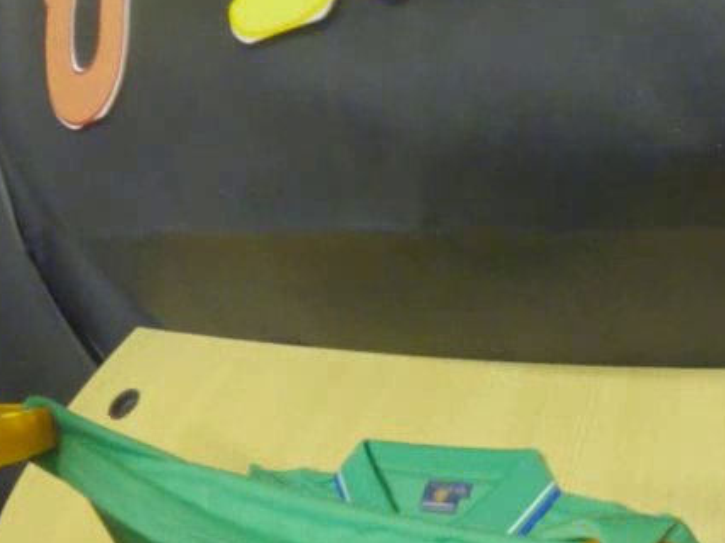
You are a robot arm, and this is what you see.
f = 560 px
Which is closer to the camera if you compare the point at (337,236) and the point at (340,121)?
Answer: the point at (340,121)
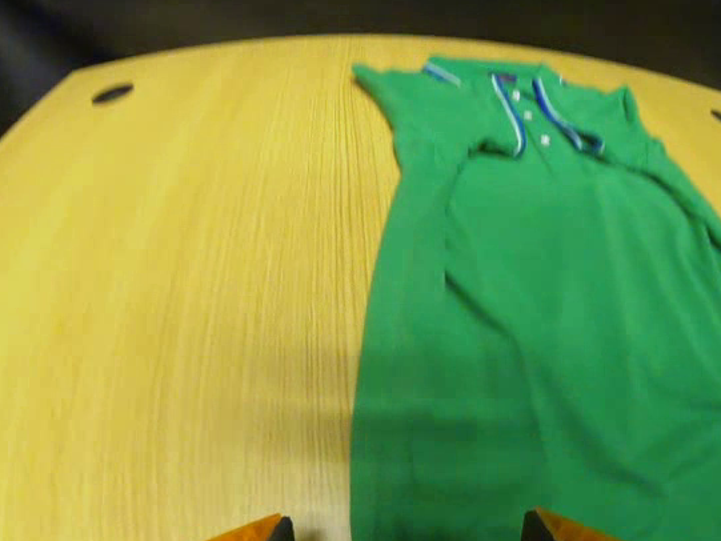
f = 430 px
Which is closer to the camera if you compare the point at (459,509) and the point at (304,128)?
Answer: the point at (459,509)
